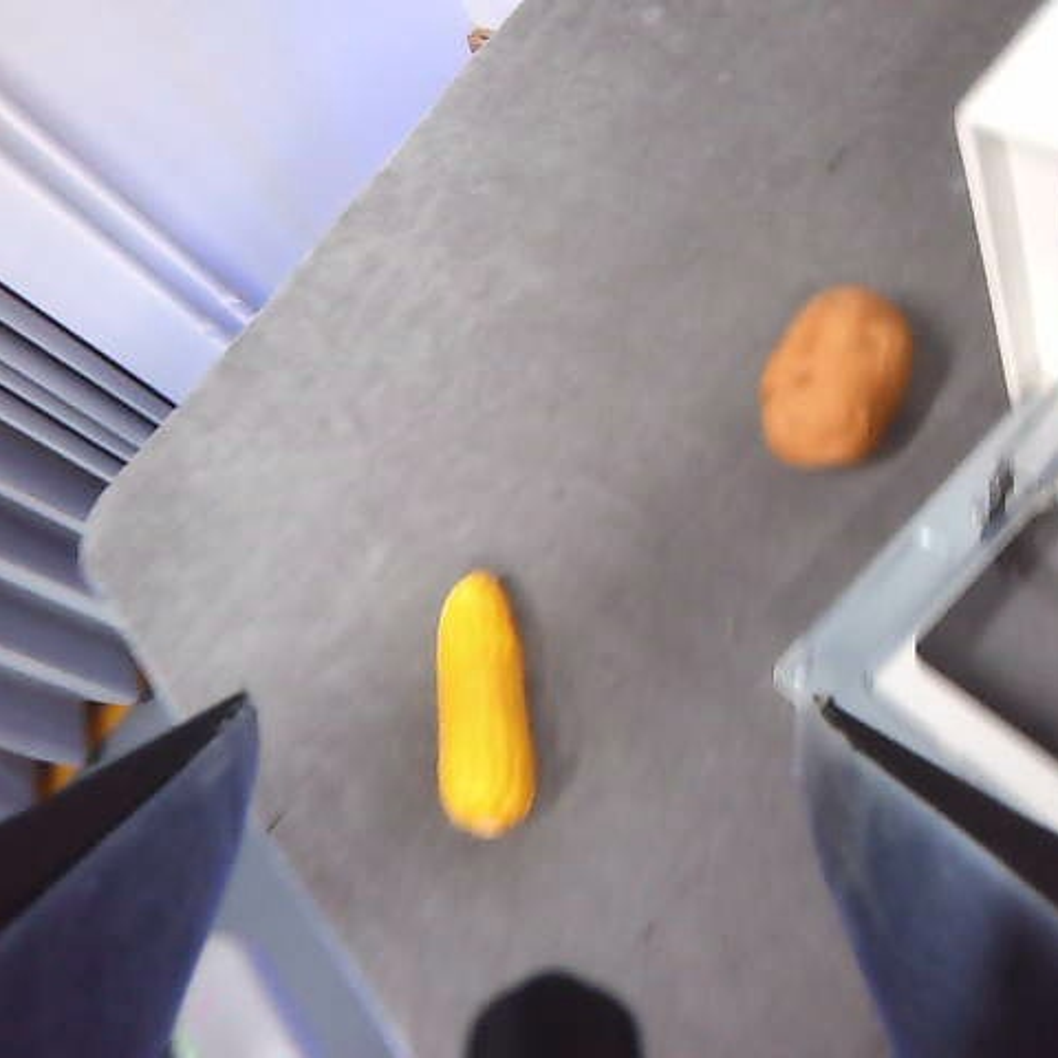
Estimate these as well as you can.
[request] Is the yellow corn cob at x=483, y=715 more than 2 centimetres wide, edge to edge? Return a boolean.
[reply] True
